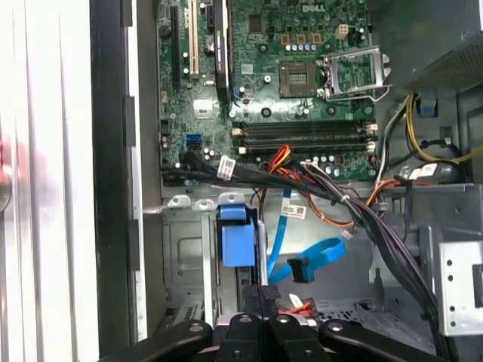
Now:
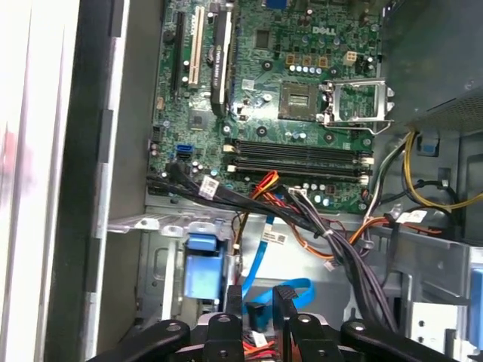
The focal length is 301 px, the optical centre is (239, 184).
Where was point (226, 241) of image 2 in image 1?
[254, 210]
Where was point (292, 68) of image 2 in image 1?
[288, 47]
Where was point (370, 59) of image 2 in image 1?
[361, 30]
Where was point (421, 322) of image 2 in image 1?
[449, 261]
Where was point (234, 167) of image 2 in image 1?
[245, 149]
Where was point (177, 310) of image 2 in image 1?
[217, 282]
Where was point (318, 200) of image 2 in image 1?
[328, 171]
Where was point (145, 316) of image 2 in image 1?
[175, 306]
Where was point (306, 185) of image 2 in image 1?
[315, 158]
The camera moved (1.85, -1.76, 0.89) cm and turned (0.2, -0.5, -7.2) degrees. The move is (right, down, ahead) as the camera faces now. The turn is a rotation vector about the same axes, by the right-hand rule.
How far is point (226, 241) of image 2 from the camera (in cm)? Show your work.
In image 1: (254, 210)
Lens distortion: small
With the camera's turn undone = (254, 210) rotated by (-0.2, 0.5, 7.2) degrees = (253, 213)
Shift in y = 213 - 241 = -28 px
Pixels from centre = 213 - 184 = 29 px
Depth = (focal length * move down - pixels from centre * move ahead) / shift = (301 * (-1.76) - 29 * 0.89) / (-28) = (-529.76 - 25.81) / (-28) = -555.57 / (-28) = 19.8 cm
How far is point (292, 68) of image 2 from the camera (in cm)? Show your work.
In image 1: (288, 47)
Lens distortion: small
With the camera's turn undone = (288, 47) rotated by (-0.2, 0.5, 7.2) degrees = (307, 55)
Shift in x = 307 - 292 = 15 px
Pixels from centre = 307 - 239 = 68 px
Depth = (focal length * move right - pixels from centre * move ahead) / shift = (301 * 1.85 - 68 * 0.89) / 15 = (556.85 - 60.52) / 15 = 496.33 / 15 = 33.1 cm
